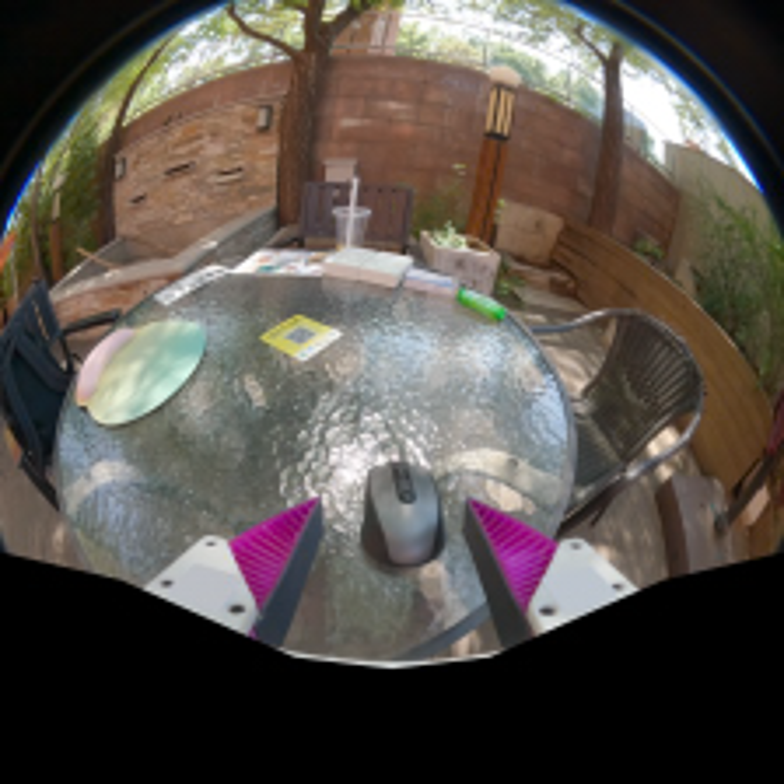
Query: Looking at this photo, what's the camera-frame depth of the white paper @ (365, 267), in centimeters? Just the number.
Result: 54.9
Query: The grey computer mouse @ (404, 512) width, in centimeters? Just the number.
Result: 5.2
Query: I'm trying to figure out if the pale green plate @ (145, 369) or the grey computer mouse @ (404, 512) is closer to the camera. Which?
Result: grey computer mouse
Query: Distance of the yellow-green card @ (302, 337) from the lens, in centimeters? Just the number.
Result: 40.3
